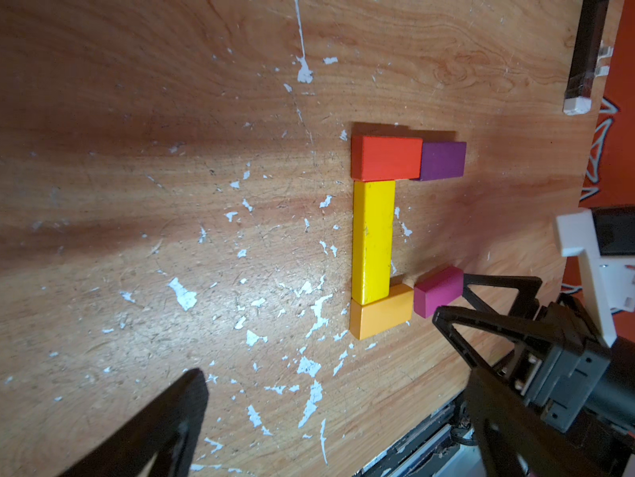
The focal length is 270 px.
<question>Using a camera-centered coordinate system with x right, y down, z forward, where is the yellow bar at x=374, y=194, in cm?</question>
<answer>(2.9, -2.5, 19.4)</answer>
